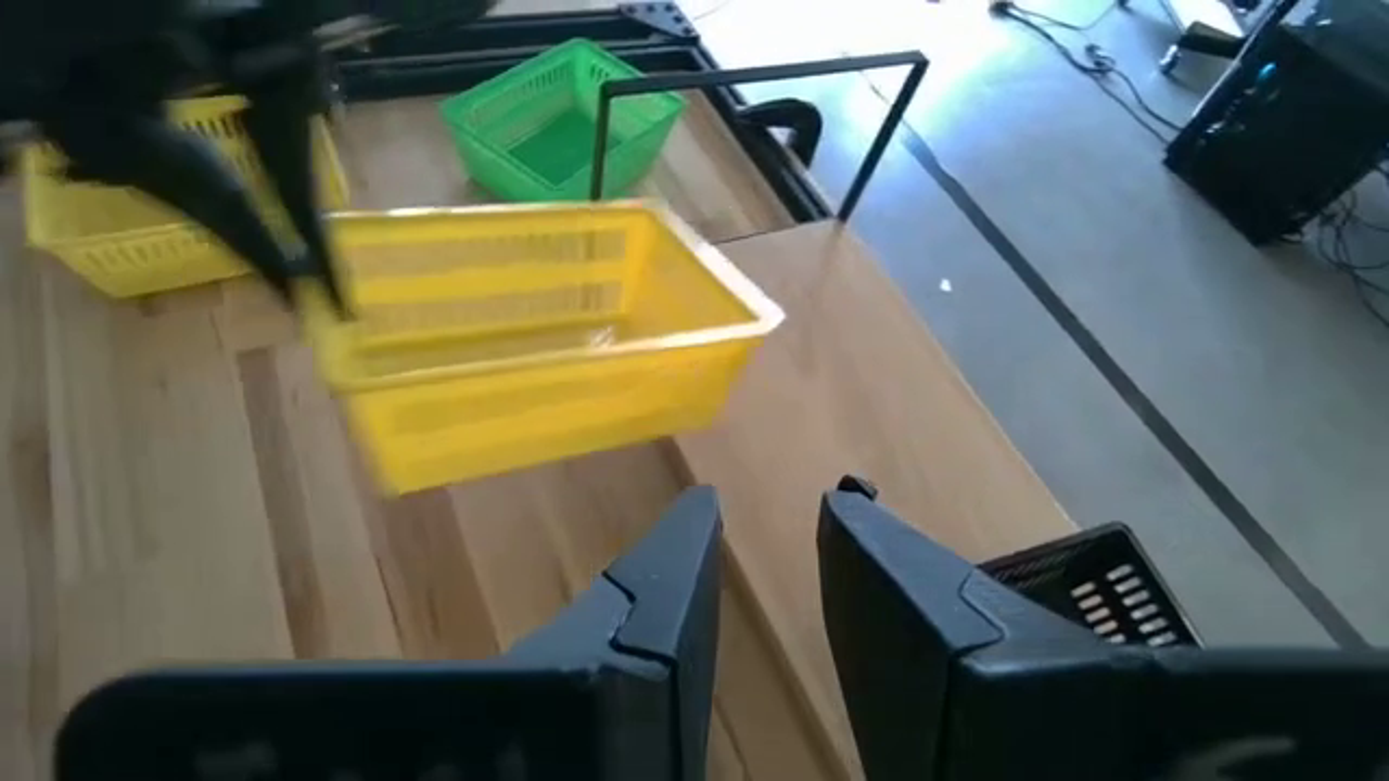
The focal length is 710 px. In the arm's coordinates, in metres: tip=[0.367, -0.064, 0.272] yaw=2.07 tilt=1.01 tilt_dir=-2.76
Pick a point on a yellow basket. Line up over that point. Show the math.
Yellow basket: pixel (513, 369)
Spot straight below the gripper: (621, 780)
Gap right in the image ≈ -0.061 m
Gap up in the image ≈ 0.102 m
Image right, in the arm's axes = (cos(yaw), sin(yaw)) = (cos(2.07), sin(2.07)) = (-0.479, 0.878)
Image up, in the arm's axes = (-sin(yaw), cos(yaw)) = (-0.878, -0.479)
Move = gap right · image right + gap up · image up = -0.061 · (-0.479, 0.878) + 0.102 · (-0.878, -0.479) = (-0.060, -0.102) m
Goal = tip + move = (0.367, -0.064) + (-0.060, -0.102) = (0.307, -0.166) m
Distance to move = √((-0.060)² + (-0.102)²) = 0.118 m
Already lined up (within 0.02 m)? 0.118 ≥ 0.02, so no
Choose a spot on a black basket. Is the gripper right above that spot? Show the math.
Black basket: pixel (1088, 575)
Spot straight below the gripper: (621, 780)
Gap right in the image ≈ 0.227 m
Gap up in the image ≈ 0.091 m
Image right, in the arm's axes = (cos(yaw), sin(yaw)) = (cos(2.07), sin(2.07)) = (-0.479, 0.878)
Image up, in the arm's axes = (-sin(yaw), cos(yaw)) = (-0.878, -0.479)
Move = gap right · image right + gap up · image up = 0.227 · (-0.479, 0.878) + 0.091 · (-0.878, -0.479) = (-0.189, 0.156) m
Goal = tip + move = (0.367, -0.064) + (-0.189, 0.156) = (0.178, 0.092) m
Distance to move = √((-0.189)² + 0.156²) = 0.245 m
Lined up (within 0.02 m)? 0.245 ≥ 0.02, so no
